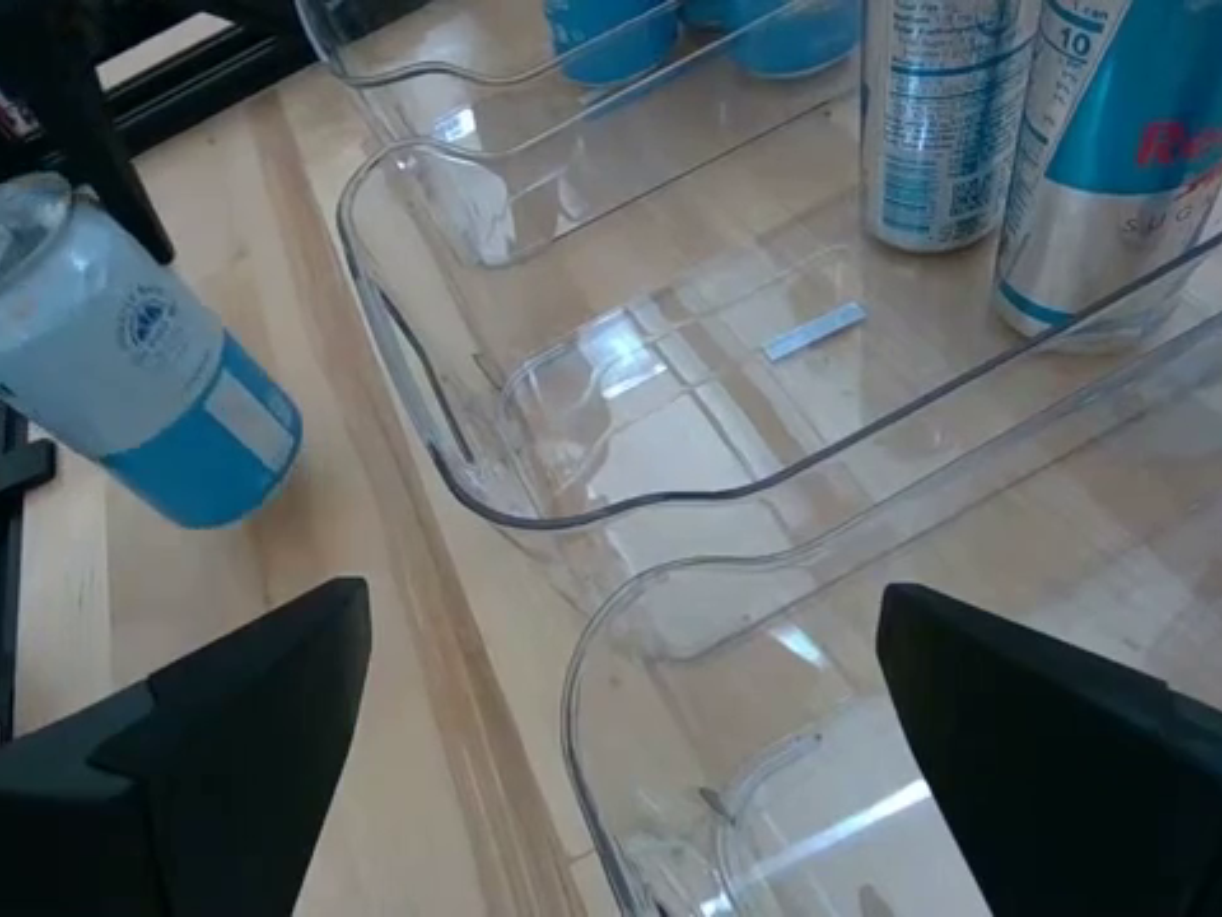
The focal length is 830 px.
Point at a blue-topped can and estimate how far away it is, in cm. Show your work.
Location: (64, 319)
Edge pixels: (47, 426), (179, 280)
Apparent size = sqrt((179 - 47)^2 + (426 - 280)^2) = 197 px
True size ≈ 6.1 cm
Depth = focal length * true size / apparent size = 830 * 6.1 / 197 = 25.7 cm
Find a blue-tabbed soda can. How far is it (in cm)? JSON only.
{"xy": [1149, 75], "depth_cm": 19.4}
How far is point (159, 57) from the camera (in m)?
0.61
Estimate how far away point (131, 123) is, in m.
0.56
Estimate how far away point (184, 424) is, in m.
0.27
